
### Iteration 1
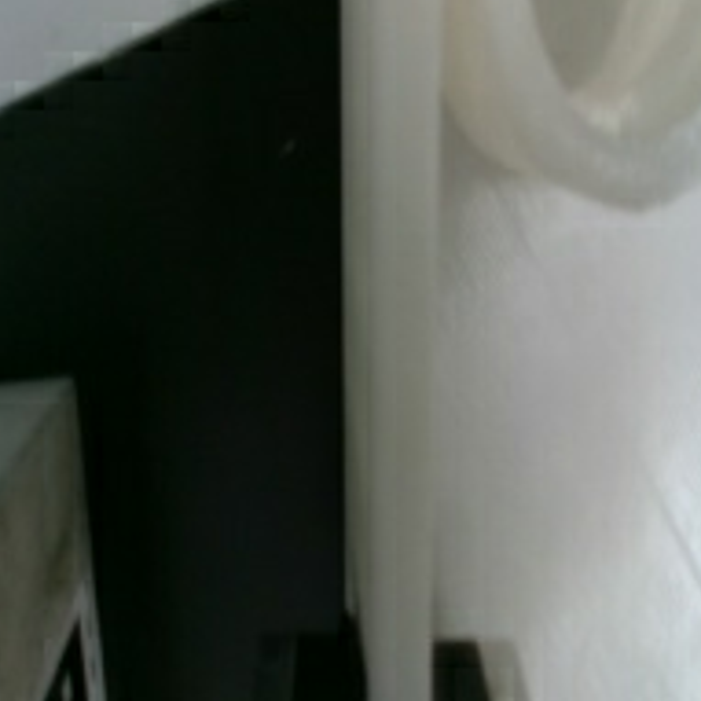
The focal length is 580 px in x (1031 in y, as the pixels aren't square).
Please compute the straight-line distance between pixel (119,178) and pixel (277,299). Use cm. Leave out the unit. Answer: 2.6
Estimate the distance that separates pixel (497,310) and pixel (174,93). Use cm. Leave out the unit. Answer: 5.2
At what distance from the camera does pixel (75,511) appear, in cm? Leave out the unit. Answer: 9.2

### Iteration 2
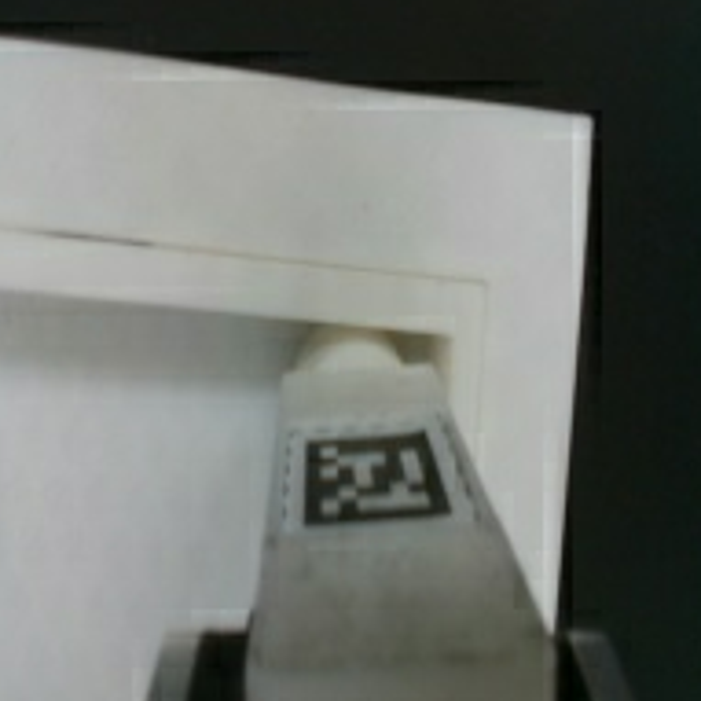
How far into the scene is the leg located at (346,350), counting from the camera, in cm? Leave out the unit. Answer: 12.7
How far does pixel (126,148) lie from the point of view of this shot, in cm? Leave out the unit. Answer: 11.6
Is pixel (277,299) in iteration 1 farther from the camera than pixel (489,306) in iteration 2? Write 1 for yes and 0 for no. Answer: 0
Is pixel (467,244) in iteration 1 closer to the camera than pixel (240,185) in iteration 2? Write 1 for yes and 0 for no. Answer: 1
